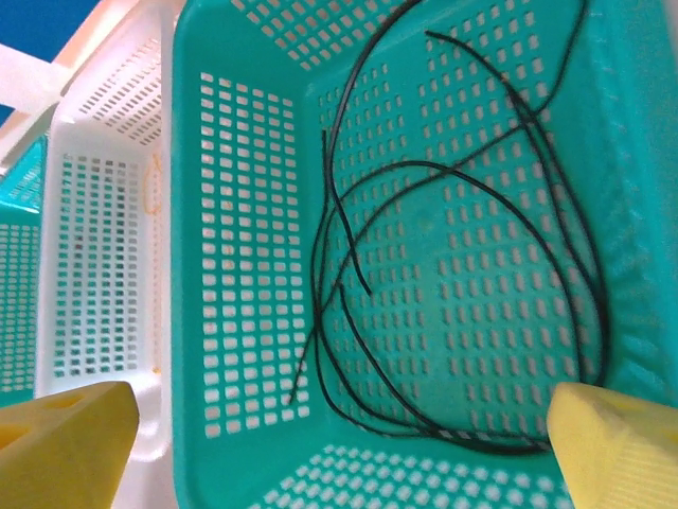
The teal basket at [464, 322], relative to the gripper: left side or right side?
Hmm, right.
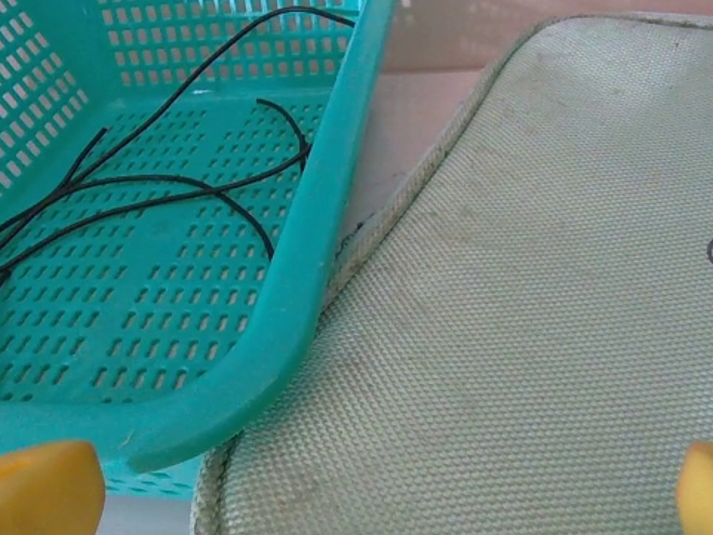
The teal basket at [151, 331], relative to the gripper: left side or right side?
Hmm, left.
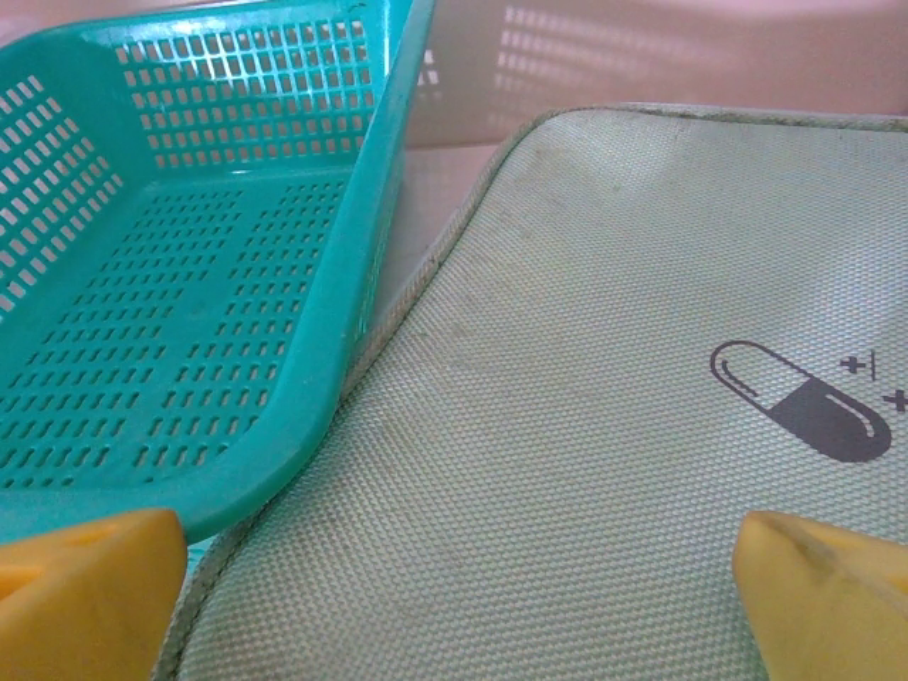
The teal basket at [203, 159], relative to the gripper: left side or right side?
Hmm, left.
